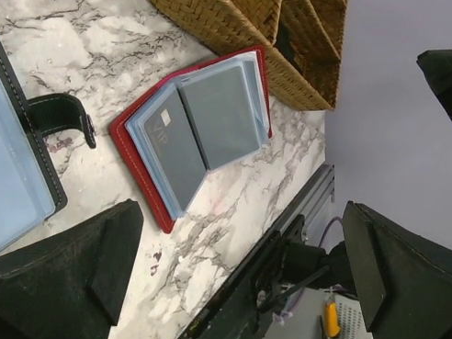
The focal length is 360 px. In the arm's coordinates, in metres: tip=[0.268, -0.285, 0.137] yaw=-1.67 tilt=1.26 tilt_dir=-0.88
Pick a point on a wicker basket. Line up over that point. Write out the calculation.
Wicker basket: at (232, 11)
Where the gripper would land: (50, 187)
Offset right in the image ≈ 0.099 m
Offset up in the image ≈ 0.111 m
Image right, in the arm's axes = (cos(yaw), sin(yaw)) = (cos(-1.67), sin(-1.67)) = (-0.099, -0.995)
Image up, in the arm's axes = (-sin(yaw), cos(yaw)) = (0.995, -0.099)
Move = offset right * image right + offset up * image up = 0.099 * (-0.099, -0.995) + 0.111 * (0.995, -0.099) = (0.101, -0.109) m
New position = tip + move = (0.268, -0.285) + (0.101, -0.109) = (0.369, -0.394) m
Length of the move = sqrt(0.101^2 + (-0.109)^2) = 0.149 m
Lined up already (within 0.02 m)? 0.149 >= 0.02, so no
